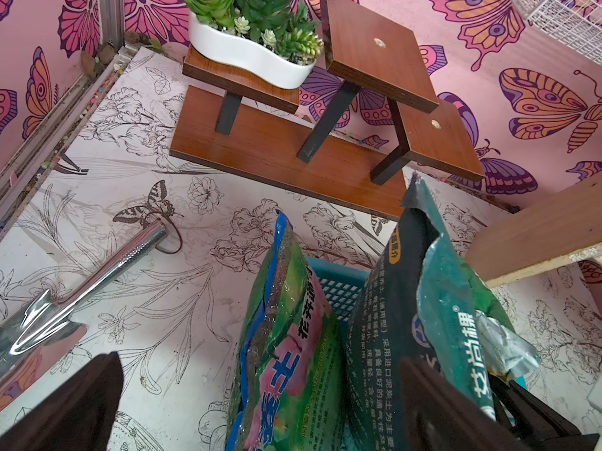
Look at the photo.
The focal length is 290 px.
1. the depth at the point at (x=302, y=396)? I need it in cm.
24.3 centimeters
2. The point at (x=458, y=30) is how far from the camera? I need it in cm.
50.8 centimeters
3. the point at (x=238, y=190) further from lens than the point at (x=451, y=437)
yes
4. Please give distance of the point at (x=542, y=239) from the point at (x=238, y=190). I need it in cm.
47.0 centimeters
